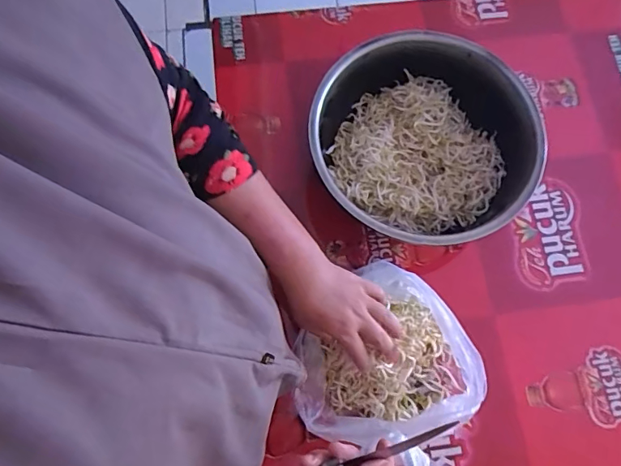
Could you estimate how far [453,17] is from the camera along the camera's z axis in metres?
0.76

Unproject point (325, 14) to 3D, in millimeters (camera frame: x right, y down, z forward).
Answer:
(25, -362, 757)

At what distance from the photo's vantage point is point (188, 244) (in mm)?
285

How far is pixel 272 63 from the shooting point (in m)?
0.73

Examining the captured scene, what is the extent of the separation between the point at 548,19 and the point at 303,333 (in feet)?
2.17

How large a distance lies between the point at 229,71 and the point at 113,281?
58.9cm

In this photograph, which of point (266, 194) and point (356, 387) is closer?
point (266, 194)

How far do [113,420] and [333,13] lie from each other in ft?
2.33

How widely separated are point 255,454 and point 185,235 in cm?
22.7

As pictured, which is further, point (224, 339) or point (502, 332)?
point (502, 332)

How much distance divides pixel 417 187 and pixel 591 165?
27.4 cm

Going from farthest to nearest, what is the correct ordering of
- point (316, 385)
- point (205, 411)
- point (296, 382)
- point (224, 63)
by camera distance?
point (224, 63), point (316, 385), point (296, 382), point (205, 411)

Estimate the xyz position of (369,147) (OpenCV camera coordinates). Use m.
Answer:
(0.082, -0.119, 0.638)

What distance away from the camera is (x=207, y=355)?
11.54 inches

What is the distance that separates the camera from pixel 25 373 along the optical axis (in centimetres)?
18.9

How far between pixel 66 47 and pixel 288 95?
52.4 cm

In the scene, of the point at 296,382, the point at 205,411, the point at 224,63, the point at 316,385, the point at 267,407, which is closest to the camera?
the point at 205,411

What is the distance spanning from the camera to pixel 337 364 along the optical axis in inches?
21.85

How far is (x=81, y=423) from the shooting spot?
0.21 metres

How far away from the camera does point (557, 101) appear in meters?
0.72

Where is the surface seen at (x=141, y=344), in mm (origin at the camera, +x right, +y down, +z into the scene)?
(-89, 59, 241)

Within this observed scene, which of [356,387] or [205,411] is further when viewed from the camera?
[356,387]

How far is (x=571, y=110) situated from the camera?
2.342 feet
